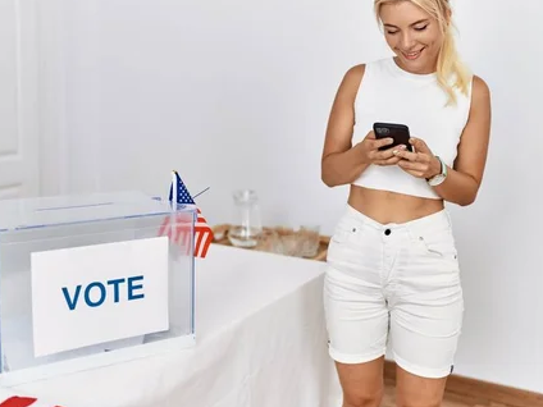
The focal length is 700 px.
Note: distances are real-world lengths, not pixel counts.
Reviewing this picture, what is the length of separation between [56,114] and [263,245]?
4.60ft

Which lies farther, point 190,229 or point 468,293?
point 468,293

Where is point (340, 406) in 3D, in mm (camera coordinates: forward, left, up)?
(1838, -176, -524)

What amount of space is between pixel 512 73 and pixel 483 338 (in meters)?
0.96

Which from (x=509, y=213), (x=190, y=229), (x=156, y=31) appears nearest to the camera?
(x=190, y=229)

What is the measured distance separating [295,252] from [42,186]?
1531mm

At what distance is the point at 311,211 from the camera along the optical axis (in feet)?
9.30

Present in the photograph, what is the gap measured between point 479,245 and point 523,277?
0.18 m

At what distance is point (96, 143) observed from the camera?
10.8 feet

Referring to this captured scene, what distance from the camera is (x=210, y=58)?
2942mm

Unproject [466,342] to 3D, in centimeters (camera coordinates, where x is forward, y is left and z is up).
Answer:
(266, -72, -51)

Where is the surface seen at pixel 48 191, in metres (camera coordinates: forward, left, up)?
(3.39, 1.09, 0.06)

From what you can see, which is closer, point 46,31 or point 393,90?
point 393,90

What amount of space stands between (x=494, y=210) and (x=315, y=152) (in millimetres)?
705

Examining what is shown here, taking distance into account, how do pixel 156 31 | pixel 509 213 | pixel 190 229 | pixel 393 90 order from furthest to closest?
pixel 156 31, pixel 509 213, pixel 393 90, pixel 190 229

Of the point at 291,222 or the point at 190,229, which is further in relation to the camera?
the point at 291,222

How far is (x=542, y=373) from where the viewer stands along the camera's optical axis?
2572 mm

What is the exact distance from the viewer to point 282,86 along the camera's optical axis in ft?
9.21

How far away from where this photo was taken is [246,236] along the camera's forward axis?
259 centimetres

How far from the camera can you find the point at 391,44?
61.0 inches

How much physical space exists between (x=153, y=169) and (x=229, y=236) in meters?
0.75

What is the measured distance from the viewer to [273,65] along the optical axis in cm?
281

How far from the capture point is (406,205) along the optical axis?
156cm
